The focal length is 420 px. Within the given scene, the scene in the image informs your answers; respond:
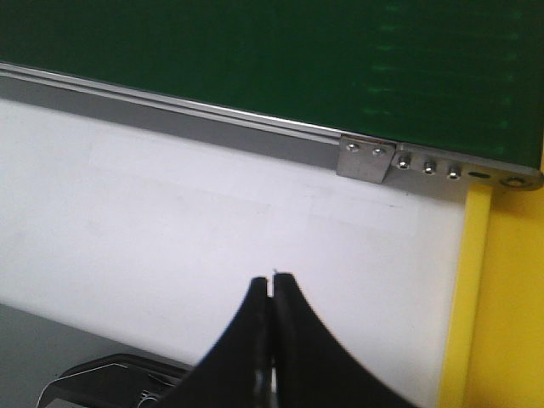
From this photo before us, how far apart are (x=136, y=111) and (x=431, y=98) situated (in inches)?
9.07

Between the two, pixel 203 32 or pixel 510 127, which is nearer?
pixel 510 127

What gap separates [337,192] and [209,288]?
0.117 meters

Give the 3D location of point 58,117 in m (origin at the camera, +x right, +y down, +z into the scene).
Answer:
(-0.179, -0.065, 0.359)

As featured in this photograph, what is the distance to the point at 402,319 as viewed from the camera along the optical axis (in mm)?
281

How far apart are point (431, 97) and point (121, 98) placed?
19.9cm

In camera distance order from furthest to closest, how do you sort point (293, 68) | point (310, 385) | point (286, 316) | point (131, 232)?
point (131, 232) → point (293, 68) → point (286, 316) → point (310, 385)

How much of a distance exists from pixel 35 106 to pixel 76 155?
2.54 inches

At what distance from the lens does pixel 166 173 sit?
332mm

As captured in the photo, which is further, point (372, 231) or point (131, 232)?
point (131, 232)

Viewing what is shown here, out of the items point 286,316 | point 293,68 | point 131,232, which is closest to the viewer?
point 286,316

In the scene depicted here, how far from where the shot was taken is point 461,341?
0.253 meters

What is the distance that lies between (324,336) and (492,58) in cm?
23.5

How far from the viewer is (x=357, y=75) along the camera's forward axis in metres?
0.259

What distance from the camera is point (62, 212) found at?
33.2 centimetres

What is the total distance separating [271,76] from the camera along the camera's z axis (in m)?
0.266

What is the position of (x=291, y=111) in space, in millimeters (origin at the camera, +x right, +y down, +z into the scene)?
(14, -51, 257)

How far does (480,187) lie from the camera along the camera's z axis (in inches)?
10.72

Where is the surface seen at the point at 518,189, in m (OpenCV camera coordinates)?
(0.146, -0.002, 0.248)

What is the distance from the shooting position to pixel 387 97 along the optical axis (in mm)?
252

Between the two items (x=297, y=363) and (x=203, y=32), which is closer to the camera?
(x=297, y=363)

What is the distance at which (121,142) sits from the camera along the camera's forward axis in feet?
1.131
